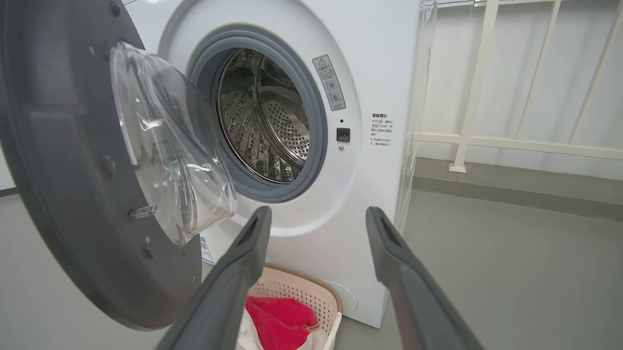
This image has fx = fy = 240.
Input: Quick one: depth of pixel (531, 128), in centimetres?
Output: 95.9 cm
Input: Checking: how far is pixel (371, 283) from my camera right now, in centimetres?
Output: 46.7 cm
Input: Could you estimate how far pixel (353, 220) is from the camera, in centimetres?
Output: 42.5 cm
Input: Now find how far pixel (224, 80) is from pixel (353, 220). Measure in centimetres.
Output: 41.9 cm
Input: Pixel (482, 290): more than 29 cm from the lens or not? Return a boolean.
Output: True
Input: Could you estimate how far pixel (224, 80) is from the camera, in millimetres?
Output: 542 mm
